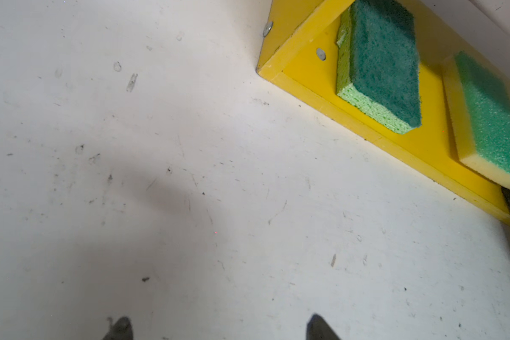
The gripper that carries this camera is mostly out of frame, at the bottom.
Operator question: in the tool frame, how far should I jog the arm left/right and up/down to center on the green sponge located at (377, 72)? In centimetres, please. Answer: It's 11.5cm right and 5.1cm up.
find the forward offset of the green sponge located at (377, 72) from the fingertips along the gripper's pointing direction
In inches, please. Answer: Roughly 5.9in ahead of the tips.
